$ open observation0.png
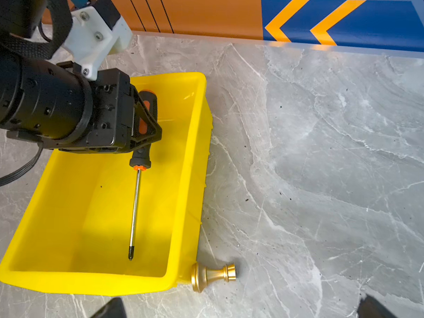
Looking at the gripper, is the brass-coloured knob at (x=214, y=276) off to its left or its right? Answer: left
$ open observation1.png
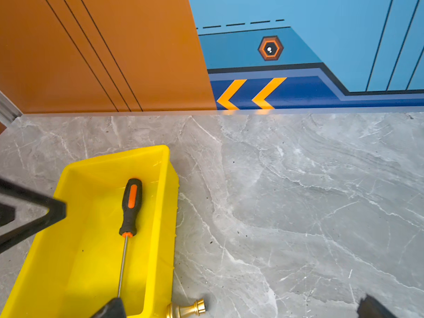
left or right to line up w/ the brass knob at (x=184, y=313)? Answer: left
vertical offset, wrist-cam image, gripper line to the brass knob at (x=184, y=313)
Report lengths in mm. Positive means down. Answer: +191
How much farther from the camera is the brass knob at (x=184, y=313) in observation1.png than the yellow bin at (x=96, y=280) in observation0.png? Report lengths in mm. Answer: 87
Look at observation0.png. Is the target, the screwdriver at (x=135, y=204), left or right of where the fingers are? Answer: left
